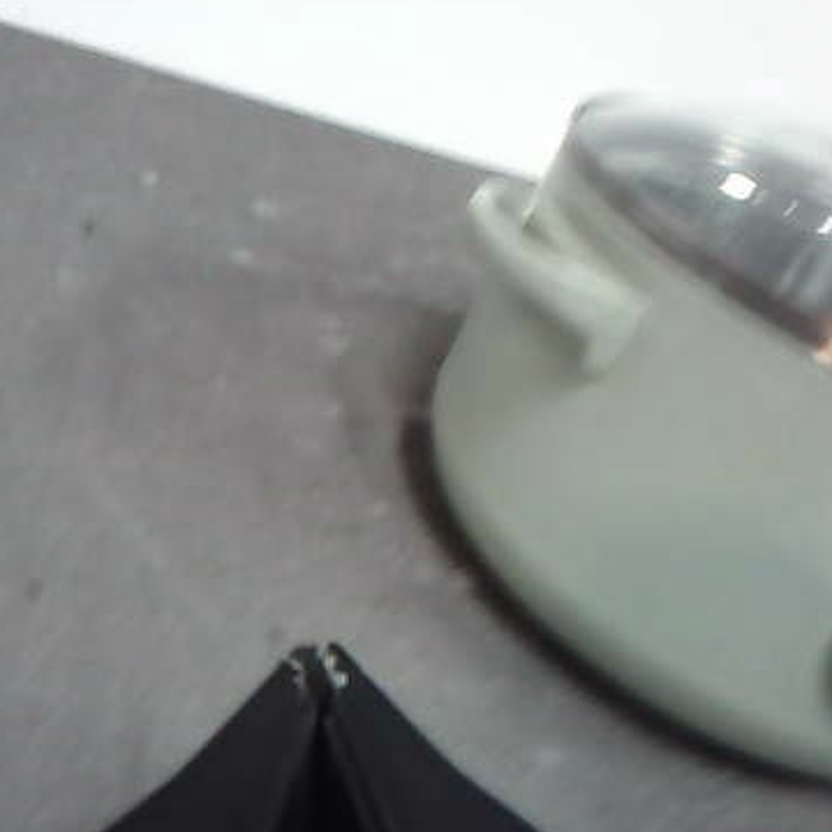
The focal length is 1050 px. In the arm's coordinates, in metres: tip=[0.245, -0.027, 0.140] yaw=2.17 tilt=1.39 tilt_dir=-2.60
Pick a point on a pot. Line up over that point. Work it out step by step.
Pot: pixel (717, 514)
Going straight down, the gripper lands: below the image
Offset right in the image ≈ 0.127 m
Offset up in the image ≈ 0.142 m
Image right, in the arm's axes = (cos(yaw), sin(yaw)) = (cos(2.17), sin(2.17)) = (-0.564, 0.826)
Image up, in the arm's axes = (-sin(yaw), cos(yaw)) = (-0.826, -0.564)
Move = offset right × image right + offset up × image up = 0.127 × (-0.564, 0.826) + 0.142 × (-0.826, -0.564) = (-0.189, 0.025) m
New position = tip + move = (0.245, -0.027) + (-0.189, 0.025) = (0.056, -0.002) m
Length of the move = √((-0.189)² + 0.025²) = 0.191 m
Already lined up (within 0.02 m)? 0.191 ≥ 0.02, so no
